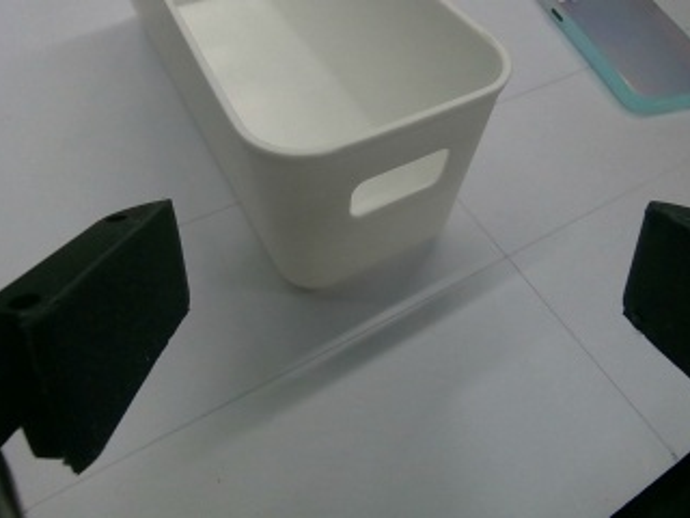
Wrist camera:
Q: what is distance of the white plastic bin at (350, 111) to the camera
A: Around 27.7 centimeters.
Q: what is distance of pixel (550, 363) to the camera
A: Around 19.7 centimeters.
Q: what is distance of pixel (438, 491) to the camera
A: Around 17.1 centimeters.
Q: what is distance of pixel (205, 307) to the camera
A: Around 21.2 centimeters.
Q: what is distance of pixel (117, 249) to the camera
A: Around 7.5 centimeters.
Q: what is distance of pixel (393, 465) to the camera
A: Around 17.6 centimeters.
